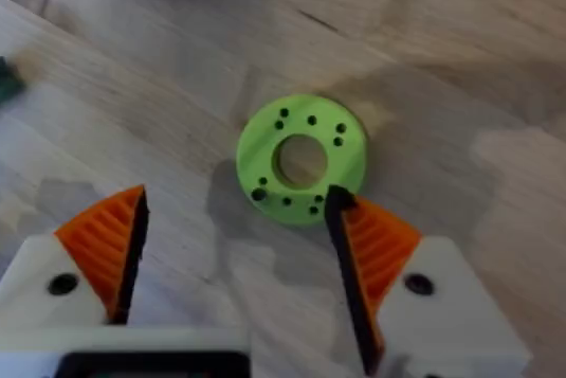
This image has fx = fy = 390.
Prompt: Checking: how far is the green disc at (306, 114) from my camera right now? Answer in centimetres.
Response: 25.1 centimetres.

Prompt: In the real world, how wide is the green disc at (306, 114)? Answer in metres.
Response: 0.084 metres.

